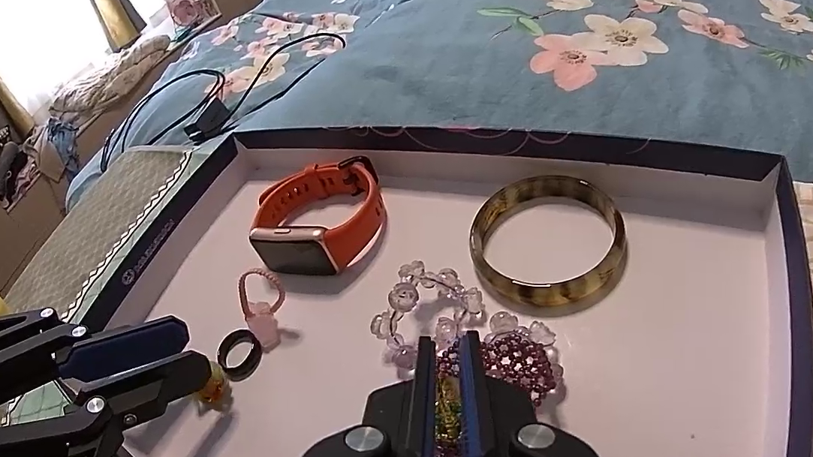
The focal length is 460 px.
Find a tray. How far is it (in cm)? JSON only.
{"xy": [694, 359], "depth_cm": 13.3}
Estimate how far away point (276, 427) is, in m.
0.157
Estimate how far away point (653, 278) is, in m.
0.158
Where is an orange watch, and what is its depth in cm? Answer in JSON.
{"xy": [307, 250], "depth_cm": 19.1}
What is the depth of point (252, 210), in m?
0.254
